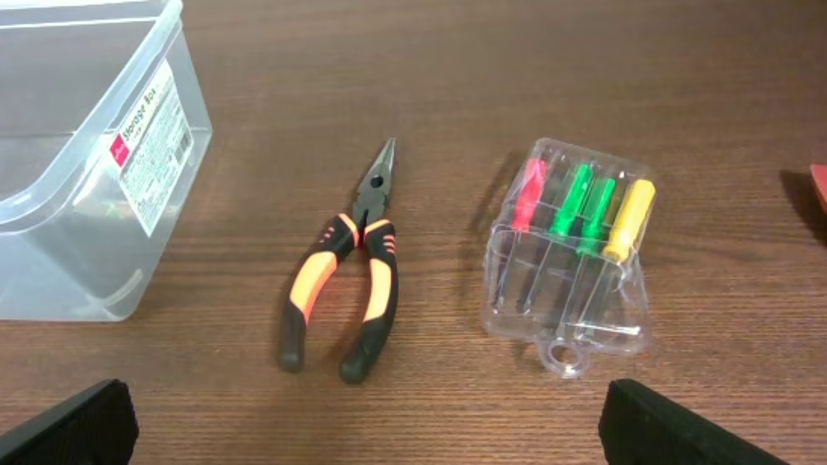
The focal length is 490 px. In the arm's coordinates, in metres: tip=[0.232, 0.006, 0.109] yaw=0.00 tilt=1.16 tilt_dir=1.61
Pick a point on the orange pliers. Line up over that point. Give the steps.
Orange pliers: pixel (355, 230)
Going straight down, the gripper lands: below the image
Error right in the image ≈ -0.015 m
Error up in the image ≈ 0.144 m
Image right, in the arm's axes = (cos(yaw), sin(yaw)) = (cos(0.00), sin(0.00)) = (1.000, 0.000)
Image up, in the arm's axes = (-sin(yaw), cos(yaw)) = (0.000, 1.000)
Move = error right · image right + error up · image up = -0.015 · (1.000, 0.000) + 0.144 · (0.000, 1.000) = (-0.015, 0.144) m
Goal = tip + move = (0.232, 0.006) + (-0.015, 0.144) = (0.217, 0.150) m
Distance to move = √((-0.015)² + 0.144²) = 0.145 m
Lined up before the move (within 0.02 m)? 0.145 ≥ 0.02, so no
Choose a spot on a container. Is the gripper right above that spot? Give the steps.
Container: pixel (49, 127)
Going straight down, the gripper lands: below the image
Error right in the image ≈ -0.258 m
Error up in the image ≈ 0.273 m
Image right, in the arm's axes = (cos(yaw), sin(yaw)) = (cos(0.00), sin(0.00)) = (1.000, 0.000)
Image up, in the arm's axes = (-sin(yaw), cos(yaw)) = (0.000, 1.000)
Move = error right · image right + error up · image up = -0.258 · (1.000, 0.000) + 0.273 · (0.000, 1.000) = (-0.258, 0.273) m
Goal = tip + move = (0.232, 0.006) + (-0.258, 0.273) = (-0.026, 0.279) m
Distance to move = √((-0.258)² + 0.273²) = 0.376 m
Lined up (within 0.02 m)? 0.376 ≥ 0.02, so no
